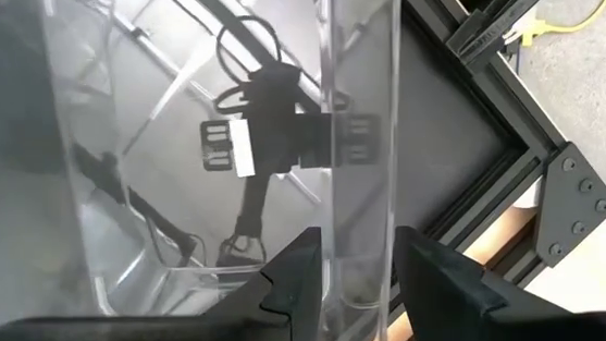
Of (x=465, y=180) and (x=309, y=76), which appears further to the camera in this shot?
(x=465, y=180)

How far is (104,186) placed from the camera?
213 mm

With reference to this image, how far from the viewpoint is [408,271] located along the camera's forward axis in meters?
0.087

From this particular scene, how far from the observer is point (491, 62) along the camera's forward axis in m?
0.198

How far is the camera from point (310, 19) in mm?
198

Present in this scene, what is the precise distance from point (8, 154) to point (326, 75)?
0.591 feet

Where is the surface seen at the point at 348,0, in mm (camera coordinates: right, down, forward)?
(26, -94, 196)

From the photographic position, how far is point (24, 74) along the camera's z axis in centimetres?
19.4

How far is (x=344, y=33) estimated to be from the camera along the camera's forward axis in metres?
0.198

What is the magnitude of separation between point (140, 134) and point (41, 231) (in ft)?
0.271

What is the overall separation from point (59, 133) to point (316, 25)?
6.14 inches

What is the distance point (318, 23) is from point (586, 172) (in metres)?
0.198

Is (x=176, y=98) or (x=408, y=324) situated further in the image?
(x=408, y=324)

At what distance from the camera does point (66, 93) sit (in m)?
0.200

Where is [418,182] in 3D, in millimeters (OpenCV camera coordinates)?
(79, 8, 238)

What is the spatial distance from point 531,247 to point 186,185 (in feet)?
0.765

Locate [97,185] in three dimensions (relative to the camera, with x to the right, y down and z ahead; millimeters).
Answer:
(-120, 9, 212)

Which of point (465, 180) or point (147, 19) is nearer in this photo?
point (147, 19)

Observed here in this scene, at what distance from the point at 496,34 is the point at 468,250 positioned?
0.140m

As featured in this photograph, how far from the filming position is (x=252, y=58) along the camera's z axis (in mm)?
201

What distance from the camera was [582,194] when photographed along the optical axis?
225mm
